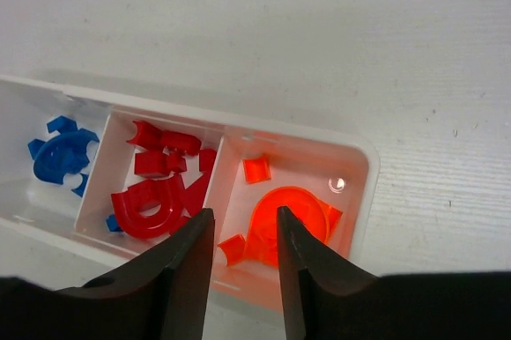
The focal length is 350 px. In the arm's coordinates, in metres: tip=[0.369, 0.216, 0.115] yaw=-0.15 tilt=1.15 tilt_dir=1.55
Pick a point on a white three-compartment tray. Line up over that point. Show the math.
White three-compartment tray: at (335, 165)
Going straight down, the gripper lands at: (275, 226)
Gap right in the image ≈ 0.036 m
Gap up in the image ≈ 0.035 m
Image right, in the arm's axes = (cos(yaw), sin(yaw)) = (cos(-0.15), sin(-0.15)) = (0.989, -0.149)
Image up, in the arm's axes = (-sin(yaw), cos(yaw)) = (0.149, 0.989)
Move = gap right × image right + gap up × image up = 0.036 × (0.989, -0.149) + 0.035 × (0.149, 0.989) = (0.041, 0.029) m
Goal = tip + move = (0.369, 0.216) + (0.041, 0.029) = (0.410, 0.245) m
Distance to move = √(0.041² + 0.029²) = 0.050 m
Lined up already (within 0.02 m)? 0.050 ≥ 0.02, so no
